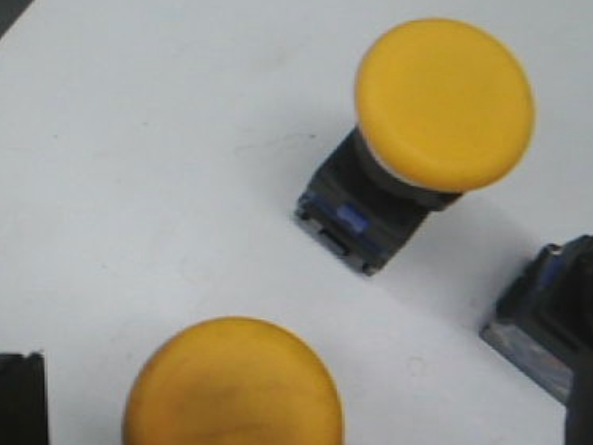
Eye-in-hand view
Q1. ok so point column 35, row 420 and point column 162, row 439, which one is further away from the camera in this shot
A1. Looks like point column 162, row 439.

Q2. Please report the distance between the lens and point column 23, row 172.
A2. Maybe 215 mm.

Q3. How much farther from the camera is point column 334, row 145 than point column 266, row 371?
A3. Around 94 mm, I think.

